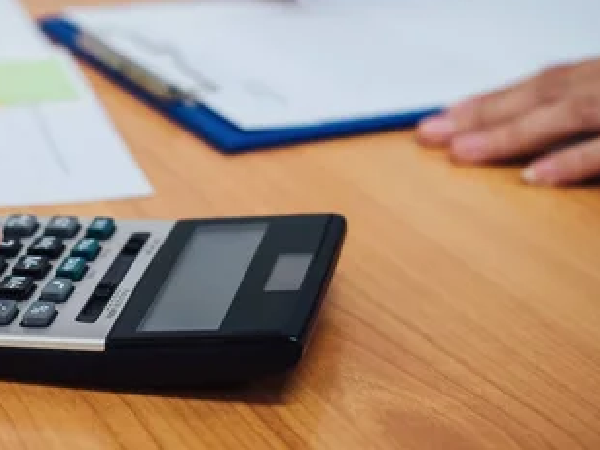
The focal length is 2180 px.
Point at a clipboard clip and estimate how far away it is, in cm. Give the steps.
Position in the image: (133, 71)
Endpoints: (76, 37), (193, 104)
Size in pixels = sqrt((193 - 76)^2 + (104 - 37)^2) = 135 px
Physical size: about 6.4 cm
Distance from the camera = focal length * physical size / size in pixels = 2180 * 6.4 / 135 = 103.3 cm
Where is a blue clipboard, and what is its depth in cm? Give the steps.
Position in the image: (211, 117)
Endpoints: (43, 32), (417, 121)
Size in pixels = sqrt((417 - 43)^2 + (121 - 32)^2) = 384 px
Physical size: about 17.3 cm
Distance from the camera = focal length * physical size / size in pixels = 2180 * 17.3 / 384 = 98.2 cm
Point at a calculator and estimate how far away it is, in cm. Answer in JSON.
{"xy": [86, 300], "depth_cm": 80.5}
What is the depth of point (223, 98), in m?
1.007
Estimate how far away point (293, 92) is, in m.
1.016
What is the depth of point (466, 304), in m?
0.840
